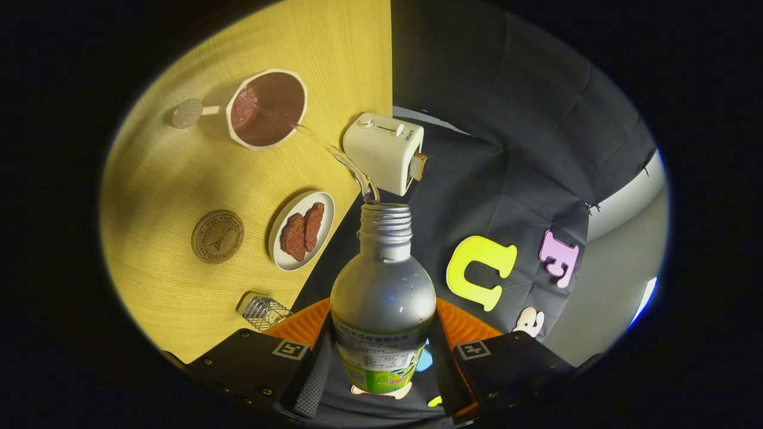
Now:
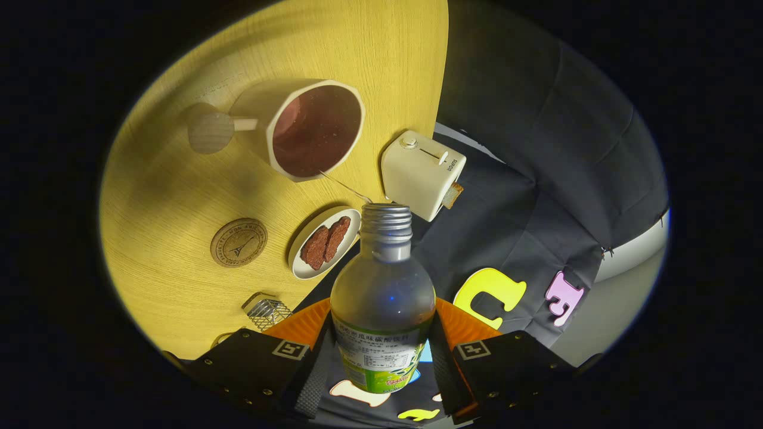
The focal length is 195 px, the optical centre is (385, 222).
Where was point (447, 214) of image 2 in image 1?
[420, 188]
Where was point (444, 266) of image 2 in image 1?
[428, 240]
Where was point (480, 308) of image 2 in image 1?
[475, 278]
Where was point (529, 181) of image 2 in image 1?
[496, 148]
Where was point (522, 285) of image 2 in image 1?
[512, 249]
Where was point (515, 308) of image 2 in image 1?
[512, 273]
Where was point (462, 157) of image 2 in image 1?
[419, 127]
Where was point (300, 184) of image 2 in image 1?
[266, 172]
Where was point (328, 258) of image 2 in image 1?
[310, 247]
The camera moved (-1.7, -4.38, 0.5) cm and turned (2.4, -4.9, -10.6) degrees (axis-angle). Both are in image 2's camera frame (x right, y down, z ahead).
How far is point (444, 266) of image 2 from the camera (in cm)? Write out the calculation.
Match in image 1: (428, 240)
Lens distortion: too large to triangulate
Estimated depth ~ 68.7 cm
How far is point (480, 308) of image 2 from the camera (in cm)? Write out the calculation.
Match in image 1: (475, 278)
Lens distortion: too large to triangulate
Estimated depth ~ 63.2 cm
